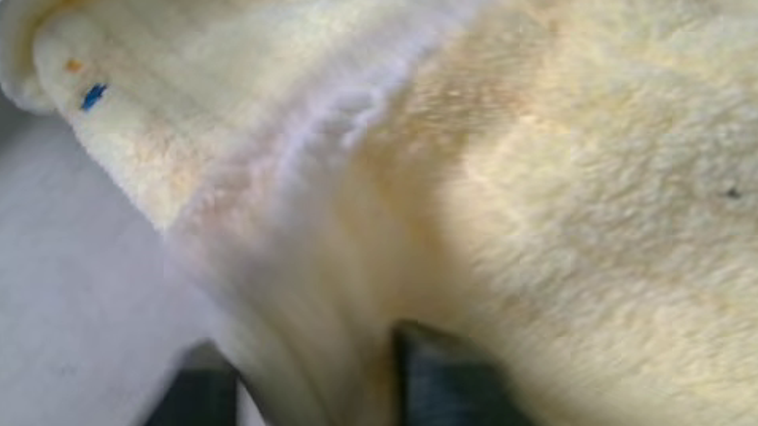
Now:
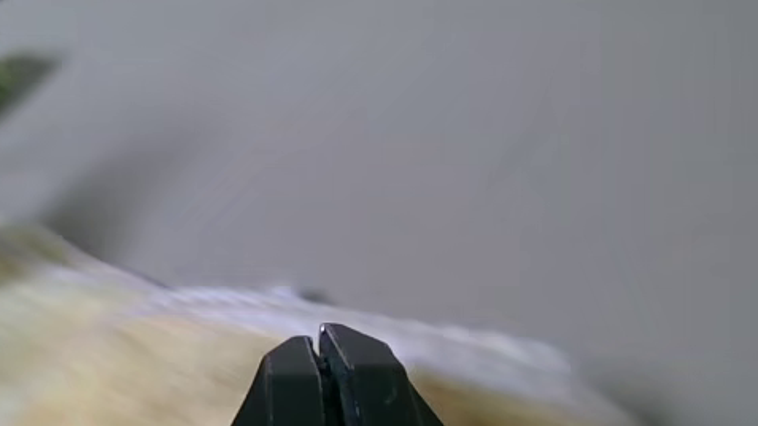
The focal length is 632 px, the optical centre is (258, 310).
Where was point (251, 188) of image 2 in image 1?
out of view
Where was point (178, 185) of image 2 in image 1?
out of view
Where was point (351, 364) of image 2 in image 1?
on the gripper
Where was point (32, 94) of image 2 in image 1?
out of view
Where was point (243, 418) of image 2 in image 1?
on the gripper
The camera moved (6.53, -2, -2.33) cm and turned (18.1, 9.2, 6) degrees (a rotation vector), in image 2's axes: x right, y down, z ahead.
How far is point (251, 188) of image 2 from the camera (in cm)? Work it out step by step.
Match in image 1: out of view, so can't triangulate
Depth ≈ 22.9 cm
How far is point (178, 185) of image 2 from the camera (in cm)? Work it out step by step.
Match in image 1: out of view, so can't triangulate
Depth ≈ 25.2 cm
